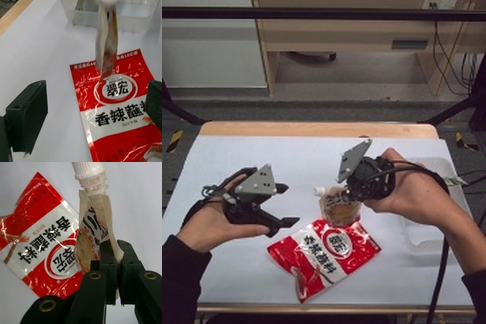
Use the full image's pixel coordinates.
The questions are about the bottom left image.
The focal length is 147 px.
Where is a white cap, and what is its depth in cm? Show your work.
Pixel: (89, 170)
Opposite edges: (74, 171), (104, 171)
Size in pixels = 104 - 74 = 30 px
Physical size ≈ 1.6 cm
Distance = focal length × physical size / size in pixels = 147 × 1.6 / 30 = 7.8 cm
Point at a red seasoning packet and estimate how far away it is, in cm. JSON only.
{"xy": [32, 245], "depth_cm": 25.9}
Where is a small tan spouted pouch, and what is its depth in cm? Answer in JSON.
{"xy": [92, 234], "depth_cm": 11.7}
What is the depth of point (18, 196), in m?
0.27
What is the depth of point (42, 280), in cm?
25.9
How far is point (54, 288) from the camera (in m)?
0.26
